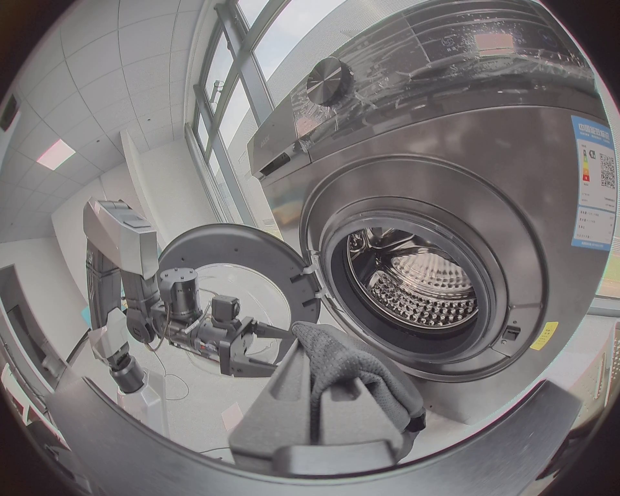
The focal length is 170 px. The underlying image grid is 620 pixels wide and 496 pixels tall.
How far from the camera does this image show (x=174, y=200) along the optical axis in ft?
8.90

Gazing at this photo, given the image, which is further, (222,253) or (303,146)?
(222,253)

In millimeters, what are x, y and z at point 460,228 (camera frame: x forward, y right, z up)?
(140, 158, 21)

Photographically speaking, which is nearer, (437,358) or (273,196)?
(437,358)

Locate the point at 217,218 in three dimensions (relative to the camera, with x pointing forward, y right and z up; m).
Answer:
(3.306, -2.006, 0.637)

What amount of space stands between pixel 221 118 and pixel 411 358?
284.6 cm

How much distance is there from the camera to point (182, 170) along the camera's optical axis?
9.140ft

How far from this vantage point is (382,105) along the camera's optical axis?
0.407 feet

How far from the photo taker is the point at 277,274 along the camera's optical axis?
36.8 centimetres

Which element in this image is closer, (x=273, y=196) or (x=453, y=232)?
(x=453, y=232)

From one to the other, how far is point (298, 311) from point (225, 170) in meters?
2.60

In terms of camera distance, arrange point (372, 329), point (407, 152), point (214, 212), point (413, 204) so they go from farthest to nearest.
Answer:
point (214, 212)
point (372, 329)
point (413, 204)
point (407, 152)

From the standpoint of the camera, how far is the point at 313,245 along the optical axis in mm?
373

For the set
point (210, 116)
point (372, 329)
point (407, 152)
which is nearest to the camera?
point (407, 152)

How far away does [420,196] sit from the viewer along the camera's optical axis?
0.16 metres

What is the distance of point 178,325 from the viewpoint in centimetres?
19.0

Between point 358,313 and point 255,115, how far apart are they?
1.43 metres

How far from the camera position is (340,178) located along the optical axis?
223mm

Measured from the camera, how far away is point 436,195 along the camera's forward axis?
5.63 inches

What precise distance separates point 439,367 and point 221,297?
0.42m

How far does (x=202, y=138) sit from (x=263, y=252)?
376.8 centimetres

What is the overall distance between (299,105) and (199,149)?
156.76 inches

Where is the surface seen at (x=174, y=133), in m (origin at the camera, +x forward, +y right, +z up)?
(2.465, -2.848, 2.385)
